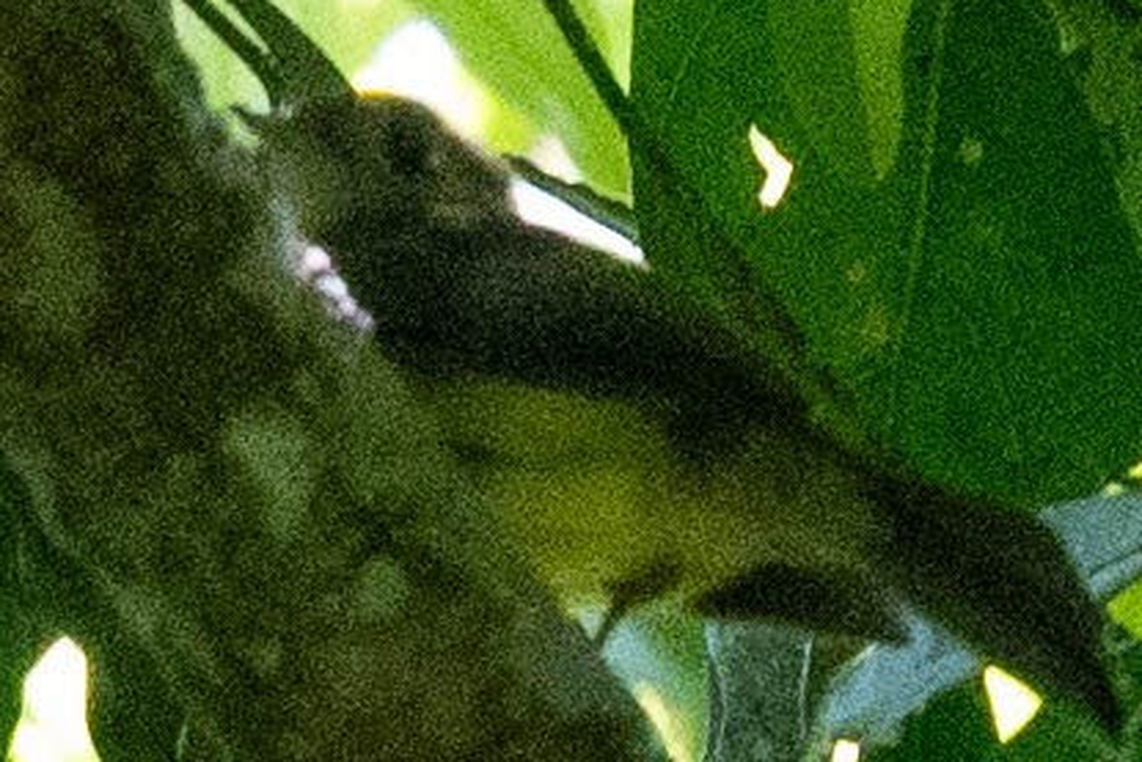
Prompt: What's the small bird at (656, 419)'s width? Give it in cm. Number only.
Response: 4.1

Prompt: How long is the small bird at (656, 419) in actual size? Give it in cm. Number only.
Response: 13.7

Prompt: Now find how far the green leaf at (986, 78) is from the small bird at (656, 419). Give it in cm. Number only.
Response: 6.3

